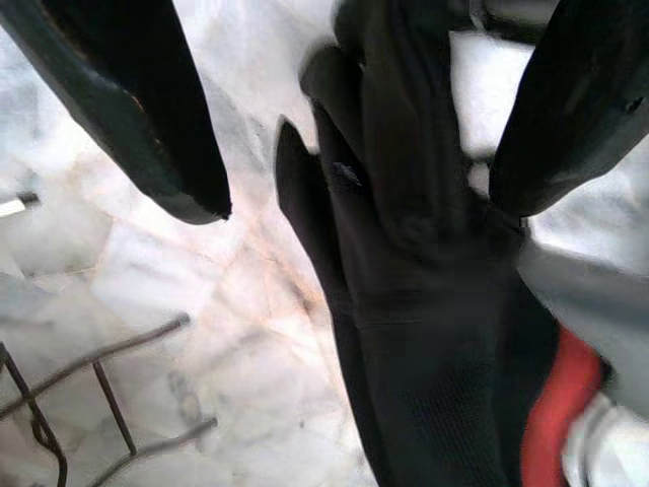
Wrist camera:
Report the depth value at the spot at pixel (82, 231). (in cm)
91.8 cm
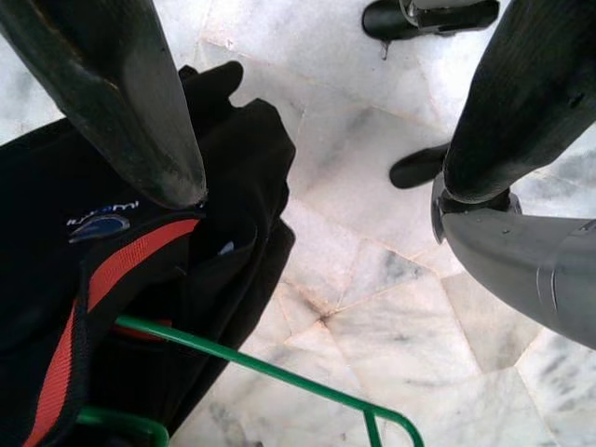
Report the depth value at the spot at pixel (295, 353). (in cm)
93.0 cm
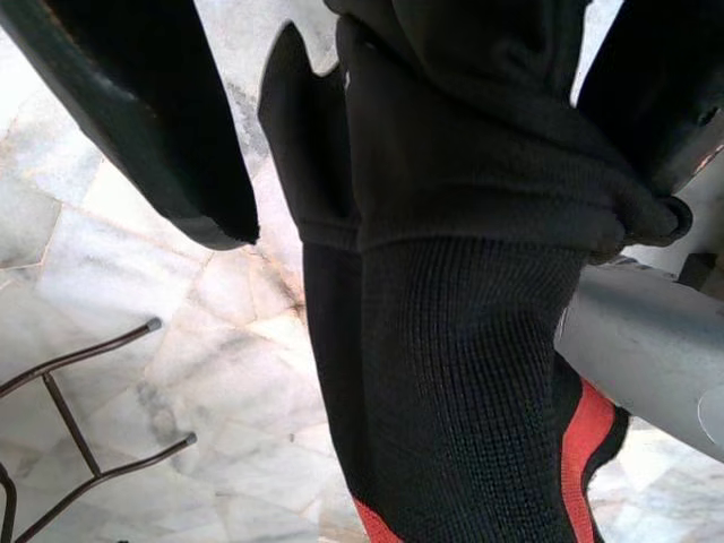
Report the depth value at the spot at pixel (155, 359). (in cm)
104.3 cm
